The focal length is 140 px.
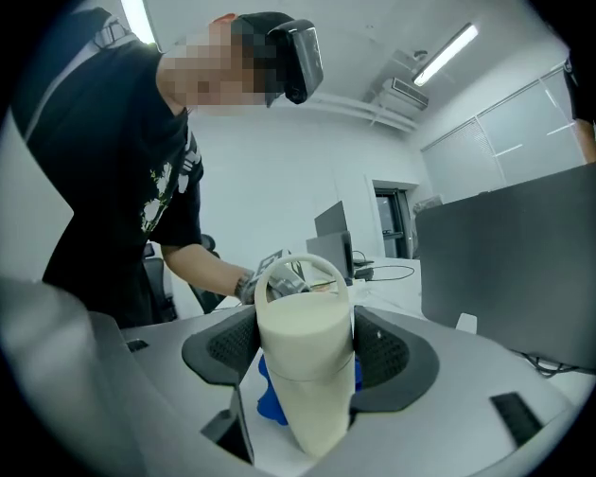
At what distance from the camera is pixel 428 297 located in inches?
8.85

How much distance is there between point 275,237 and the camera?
1.59 meters

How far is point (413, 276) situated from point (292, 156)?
180.3 centimetres

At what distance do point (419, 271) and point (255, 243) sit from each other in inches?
57.19

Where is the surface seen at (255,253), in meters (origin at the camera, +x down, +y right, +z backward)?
(0.161, -0.462, -1.535)

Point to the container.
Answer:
[306, 362]

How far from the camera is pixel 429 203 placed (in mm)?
956

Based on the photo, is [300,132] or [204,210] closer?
[204,210]

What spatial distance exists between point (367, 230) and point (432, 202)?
0.91 m

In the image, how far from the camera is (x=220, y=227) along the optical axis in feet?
4.89

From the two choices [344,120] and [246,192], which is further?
[344,120]

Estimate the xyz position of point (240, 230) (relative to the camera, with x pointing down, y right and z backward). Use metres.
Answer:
(-0.088, -0.633, -1.527)

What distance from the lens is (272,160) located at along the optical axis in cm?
164.9

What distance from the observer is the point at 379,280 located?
0.58 m

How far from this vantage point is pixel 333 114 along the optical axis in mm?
1871

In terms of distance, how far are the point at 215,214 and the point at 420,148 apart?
3378 millimetres

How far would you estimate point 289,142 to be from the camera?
1703mm

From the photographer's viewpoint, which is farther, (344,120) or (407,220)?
(407,220)
